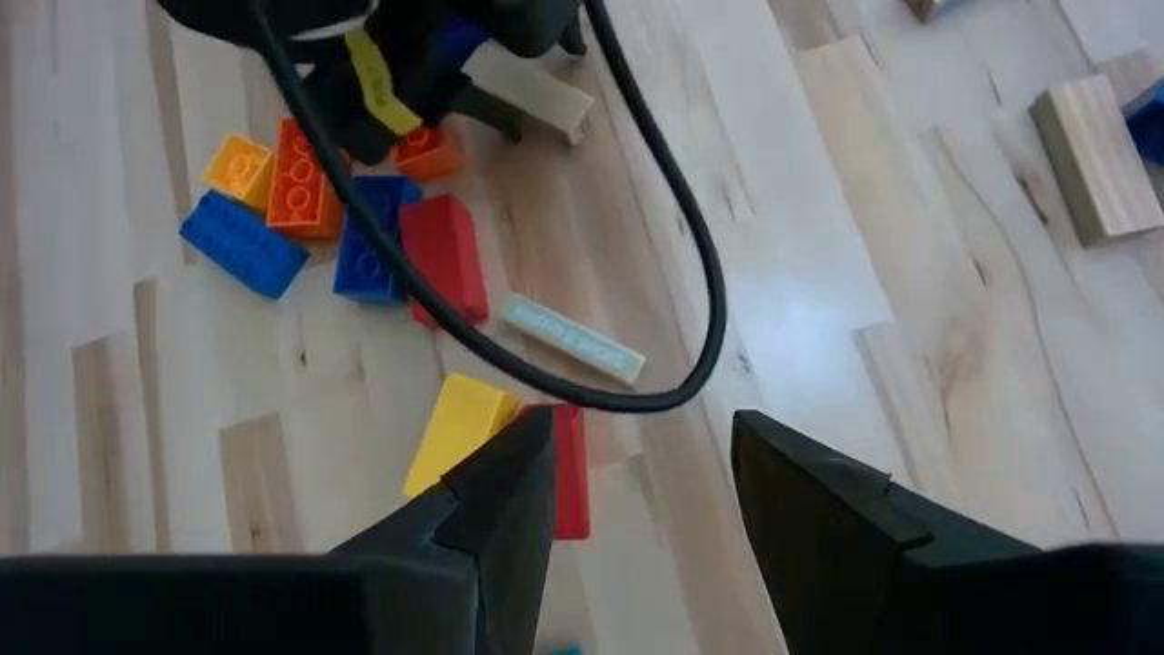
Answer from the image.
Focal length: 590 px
If the arm was aimed at the red block near (439, 235) but stopped at the blue block near (224, 230), on which side of its target did it miss, right or left?
Left

Suppose two grippers wait at opposite side edges of the image. Which one, left or right, has the longer reach to the blue block near (224, 230)?
Right

A tool is carried from the yellow block near (240, 170) straight over to the red block near (439, 235). Does it head left or right in the picture?
Right

